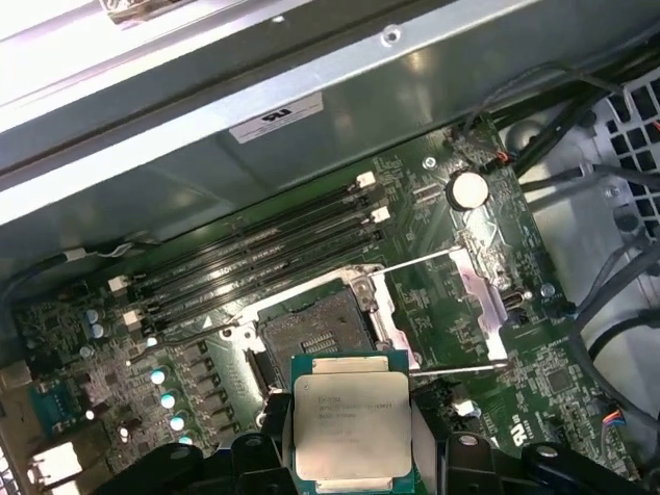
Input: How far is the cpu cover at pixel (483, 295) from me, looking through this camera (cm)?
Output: 23.6 cm
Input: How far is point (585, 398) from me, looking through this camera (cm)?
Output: 23.8 cm
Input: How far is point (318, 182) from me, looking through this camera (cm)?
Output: 23.7 cm
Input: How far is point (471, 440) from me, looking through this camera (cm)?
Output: 11.1 cm
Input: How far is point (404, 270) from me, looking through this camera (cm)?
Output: 23.8 cm
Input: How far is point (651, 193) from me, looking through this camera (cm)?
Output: 23.1 cm
